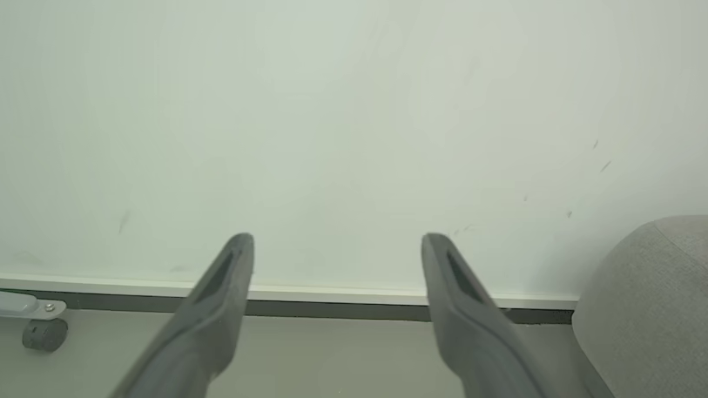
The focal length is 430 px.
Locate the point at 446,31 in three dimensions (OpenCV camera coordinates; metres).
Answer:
(0.129, -0.231, 0.605)

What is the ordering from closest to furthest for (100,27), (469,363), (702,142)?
(469,363), (100,27), (702,142)

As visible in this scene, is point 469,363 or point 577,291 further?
point 577,291

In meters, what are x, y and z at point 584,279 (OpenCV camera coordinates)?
(0.448, 0.155, 0.814)

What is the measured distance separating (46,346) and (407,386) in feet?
1.952

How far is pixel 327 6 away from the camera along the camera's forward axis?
0.577 metres

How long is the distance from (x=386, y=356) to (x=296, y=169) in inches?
14.54

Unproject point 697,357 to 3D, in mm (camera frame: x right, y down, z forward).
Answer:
(400, 184, 475)

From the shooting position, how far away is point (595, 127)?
2.245ft

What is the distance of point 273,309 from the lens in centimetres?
77.9

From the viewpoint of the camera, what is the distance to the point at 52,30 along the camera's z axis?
55.6cm

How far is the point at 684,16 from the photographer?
24.48 inches

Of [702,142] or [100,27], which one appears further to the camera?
[702,142]

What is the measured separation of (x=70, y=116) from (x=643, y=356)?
0.864 meters

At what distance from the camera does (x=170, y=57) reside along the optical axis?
0.586 metres

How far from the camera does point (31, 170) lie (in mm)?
630

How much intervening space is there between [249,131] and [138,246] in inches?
11.29

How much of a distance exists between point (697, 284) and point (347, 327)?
53.6 centimetres

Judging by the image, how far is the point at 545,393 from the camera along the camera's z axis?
0.228ft

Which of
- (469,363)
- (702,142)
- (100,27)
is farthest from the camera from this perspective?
(702,142)

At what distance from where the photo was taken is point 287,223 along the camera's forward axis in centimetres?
70.8

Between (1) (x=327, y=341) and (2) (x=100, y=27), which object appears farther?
(1) (x=327, y=341)

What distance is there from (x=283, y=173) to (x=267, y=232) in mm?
111
